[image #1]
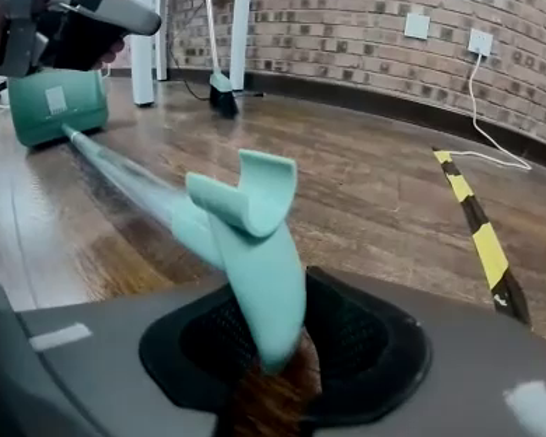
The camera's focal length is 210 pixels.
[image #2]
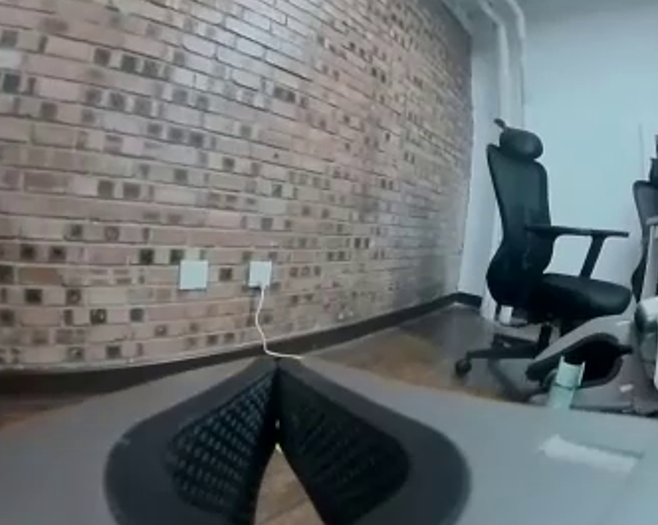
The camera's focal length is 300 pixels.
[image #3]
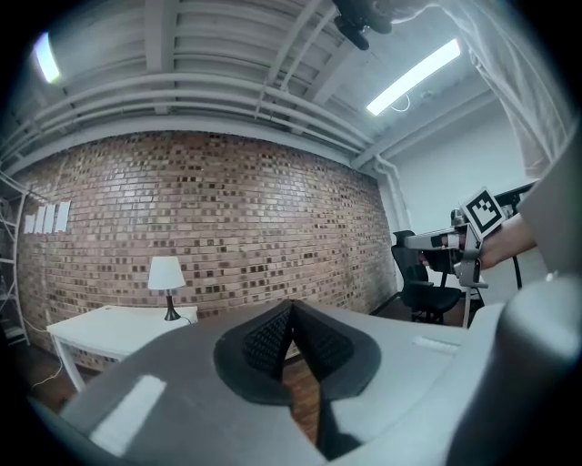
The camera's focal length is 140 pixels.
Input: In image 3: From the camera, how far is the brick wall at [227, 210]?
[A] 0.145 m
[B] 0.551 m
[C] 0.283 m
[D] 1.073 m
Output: [D]
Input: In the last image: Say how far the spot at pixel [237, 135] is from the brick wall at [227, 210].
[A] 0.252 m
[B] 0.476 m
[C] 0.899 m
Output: [C]
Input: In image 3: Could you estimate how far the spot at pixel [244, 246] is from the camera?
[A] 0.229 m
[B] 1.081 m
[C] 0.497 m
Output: [B]
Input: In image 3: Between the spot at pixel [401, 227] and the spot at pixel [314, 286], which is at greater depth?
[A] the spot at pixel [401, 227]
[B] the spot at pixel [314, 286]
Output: [A]
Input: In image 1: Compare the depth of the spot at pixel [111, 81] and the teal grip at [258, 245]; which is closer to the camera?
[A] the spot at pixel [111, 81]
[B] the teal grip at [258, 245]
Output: [B]
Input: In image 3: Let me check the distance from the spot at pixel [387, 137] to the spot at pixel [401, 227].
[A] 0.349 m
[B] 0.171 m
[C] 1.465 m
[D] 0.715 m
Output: [C]
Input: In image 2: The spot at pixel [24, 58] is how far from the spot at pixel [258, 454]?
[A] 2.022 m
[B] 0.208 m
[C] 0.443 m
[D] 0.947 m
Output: [D]
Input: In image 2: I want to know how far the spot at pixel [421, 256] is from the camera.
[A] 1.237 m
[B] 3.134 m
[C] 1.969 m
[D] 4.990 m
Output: [C]
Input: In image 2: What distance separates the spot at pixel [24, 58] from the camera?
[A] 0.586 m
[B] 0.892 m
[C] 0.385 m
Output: [C]
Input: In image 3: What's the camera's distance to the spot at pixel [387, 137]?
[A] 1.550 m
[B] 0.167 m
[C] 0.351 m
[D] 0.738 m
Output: [A]
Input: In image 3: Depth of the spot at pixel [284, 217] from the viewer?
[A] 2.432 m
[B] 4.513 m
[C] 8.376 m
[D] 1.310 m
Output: [D]
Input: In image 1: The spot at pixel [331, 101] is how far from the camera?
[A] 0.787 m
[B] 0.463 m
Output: [A]
